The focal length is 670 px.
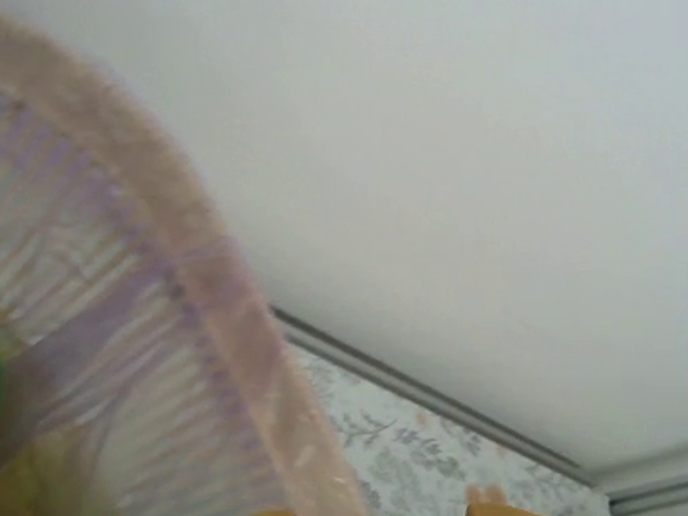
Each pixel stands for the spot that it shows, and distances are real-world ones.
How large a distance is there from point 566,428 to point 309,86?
61.1cm

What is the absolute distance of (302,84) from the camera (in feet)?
1.509

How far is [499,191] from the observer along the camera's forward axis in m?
0.531

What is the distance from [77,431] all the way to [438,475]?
50.5cm

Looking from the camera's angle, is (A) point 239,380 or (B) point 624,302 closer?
(A) point 239,380

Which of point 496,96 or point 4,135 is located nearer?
point 4,135

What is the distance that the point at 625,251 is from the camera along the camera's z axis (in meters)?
0.583

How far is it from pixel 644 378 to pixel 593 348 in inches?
3.96

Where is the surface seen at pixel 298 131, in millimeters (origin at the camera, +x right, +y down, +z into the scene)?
(-32, -91, 492)

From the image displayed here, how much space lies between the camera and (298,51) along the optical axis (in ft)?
1.448

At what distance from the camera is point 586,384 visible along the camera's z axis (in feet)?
2.521

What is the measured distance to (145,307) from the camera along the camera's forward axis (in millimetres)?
203

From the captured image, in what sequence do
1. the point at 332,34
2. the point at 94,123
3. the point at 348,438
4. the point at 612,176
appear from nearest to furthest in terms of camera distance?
1. the point at 94,123
2. the point at 332,34
3. the point at 612,176
4. the point at 348,438

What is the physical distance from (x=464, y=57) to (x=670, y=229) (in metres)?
0.256

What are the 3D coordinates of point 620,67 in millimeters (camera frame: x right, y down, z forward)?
(183, -126, 440)

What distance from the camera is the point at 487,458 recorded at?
743 millimetres

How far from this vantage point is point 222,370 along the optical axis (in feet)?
0.638

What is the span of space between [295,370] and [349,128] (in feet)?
1.074

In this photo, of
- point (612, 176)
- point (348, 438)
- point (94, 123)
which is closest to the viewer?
point (94, 123)

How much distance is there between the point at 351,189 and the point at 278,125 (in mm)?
82

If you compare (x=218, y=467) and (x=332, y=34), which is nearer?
(x=218, y=467)

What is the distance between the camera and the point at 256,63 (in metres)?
0.449

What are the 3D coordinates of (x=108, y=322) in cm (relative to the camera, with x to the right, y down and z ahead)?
(-7.4, 2.1, 21.3)
